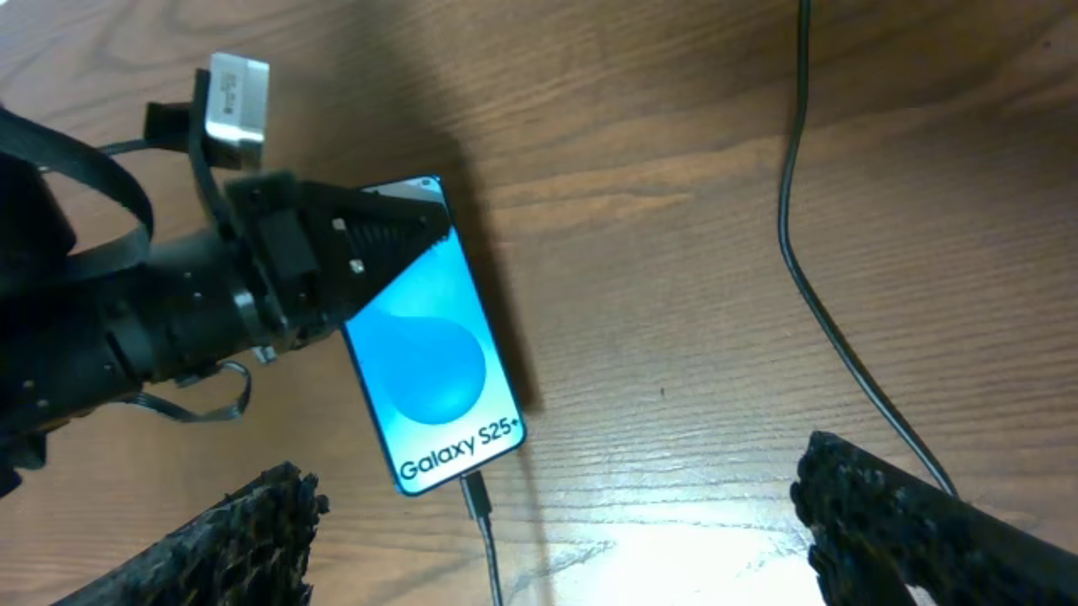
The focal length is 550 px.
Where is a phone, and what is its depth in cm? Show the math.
Pixel: (447, 414)
Edges: (362, 386), (494, 340)
Size in the image = √((494 − 362)² + (386 − 340)²) = 140 px
True size ≈ 7.3 cm
Distance from the camera = focal length × true size ÷ size in the image = 550 × 7.3 ÷ 140 = 28.7 cm
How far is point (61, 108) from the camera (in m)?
0.48
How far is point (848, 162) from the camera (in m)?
0.27
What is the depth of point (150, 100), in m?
0.44
